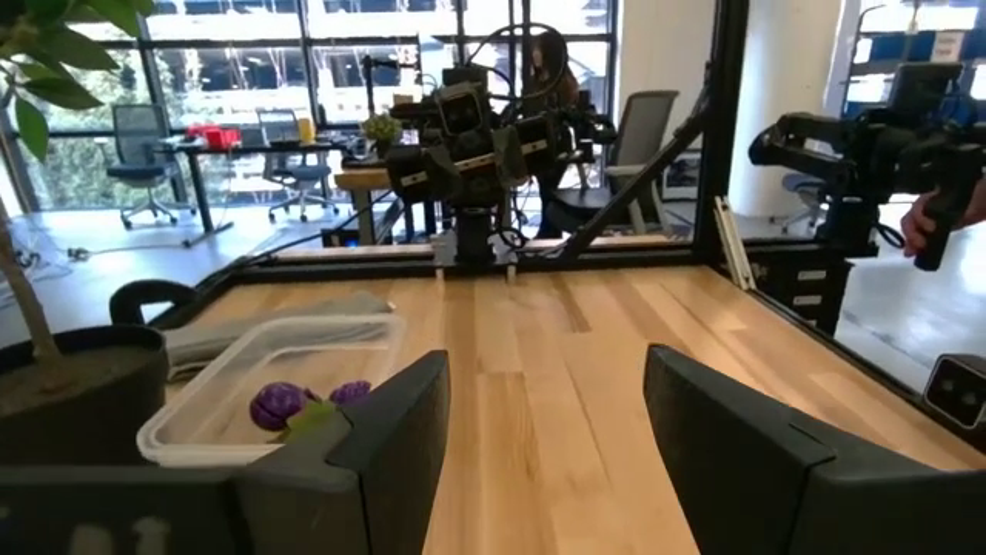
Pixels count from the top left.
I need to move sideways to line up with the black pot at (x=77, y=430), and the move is 25.2 centimetres left.
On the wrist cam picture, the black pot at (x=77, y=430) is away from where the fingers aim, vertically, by 12.1 centimetres down.
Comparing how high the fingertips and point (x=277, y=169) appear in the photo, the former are lower.
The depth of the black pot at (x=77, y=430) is 28.3 centimetres.
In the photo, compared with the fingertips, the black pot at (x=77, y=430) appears lower.
